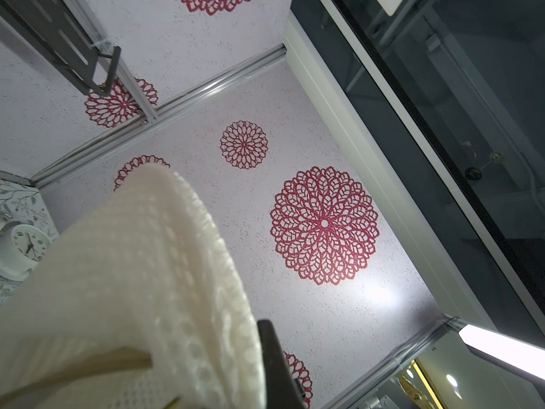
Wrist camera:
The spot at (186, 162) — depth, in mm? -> 749mm from the camera.
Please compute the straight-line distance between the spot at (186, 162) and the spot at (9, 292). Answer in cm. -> Somewhere around 50.1cm.
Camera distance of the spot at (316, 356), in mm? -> 736mm from the camera.
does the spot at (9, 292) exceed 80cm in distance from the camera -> No.
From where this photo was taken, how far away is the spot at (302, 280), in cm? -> Its depth is about 75.9cm.
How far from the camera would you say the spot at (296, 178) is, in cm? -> 80.2cm or so.
